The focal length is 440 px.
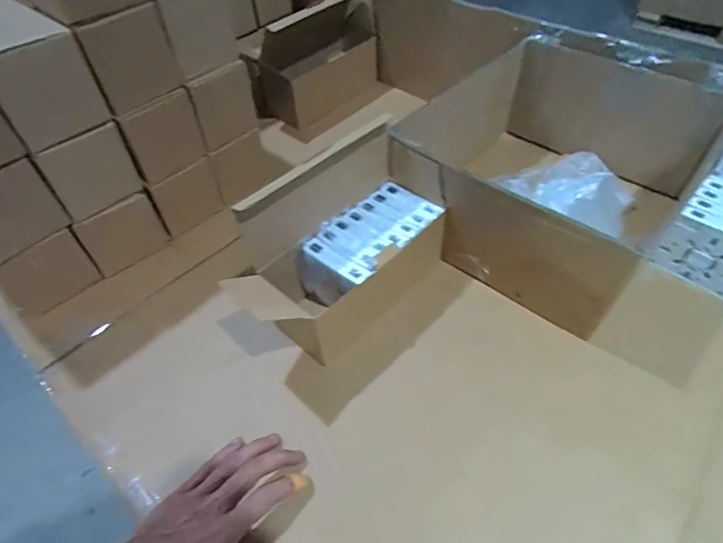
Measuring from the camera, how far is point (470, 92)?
1.961ft

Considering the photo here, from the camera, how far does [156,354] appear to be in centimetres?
51.6

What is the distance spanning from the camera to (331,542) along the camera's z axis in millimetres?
402

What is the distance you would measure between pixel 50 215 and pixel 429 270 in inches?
17.74

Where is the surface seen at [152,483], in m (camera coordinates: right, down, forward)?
(-0.203, 0.206, 0.431)

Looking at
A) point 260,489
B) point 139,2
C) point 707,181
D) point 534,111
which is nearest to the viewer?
point 260,489

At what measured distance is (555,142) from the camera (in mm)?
743

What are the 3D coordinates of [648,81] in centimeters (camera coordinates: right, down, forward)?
(40.2, -26.6, 62.2)

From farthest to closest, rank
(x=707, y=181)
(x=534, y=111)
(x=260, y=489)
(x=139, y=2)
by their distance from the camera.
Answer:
(x=534, y=111), (x=707, y=181), (x=139, y=2), (x=260, y=489)

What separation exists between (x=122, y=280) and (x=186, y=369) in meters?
0.17

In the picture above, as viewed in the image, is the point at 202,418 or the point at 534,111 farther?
the point at 534,111

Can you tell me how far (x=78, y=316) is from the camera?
21.87 inches

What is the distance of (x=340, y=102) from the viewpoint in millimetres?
902

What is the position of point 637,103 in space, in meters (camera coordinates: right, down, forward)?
(0.401, -0.244, 0.645)

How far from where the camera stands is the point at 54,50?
0.39m

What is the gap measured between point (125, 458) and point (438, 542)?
31.2 cm

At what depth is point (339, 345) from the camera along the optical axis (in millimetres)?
507

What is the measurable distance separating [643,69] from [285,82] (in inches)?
21.91

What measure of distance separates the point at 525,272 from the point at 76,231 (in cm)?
53.2

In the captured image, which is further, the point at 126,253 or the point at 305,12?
the point at 305,12

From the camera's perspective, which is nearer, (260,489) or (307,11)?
(260,489)

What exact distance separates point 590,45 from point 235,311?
0.62 m

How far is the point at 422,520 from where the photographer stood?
414 mm
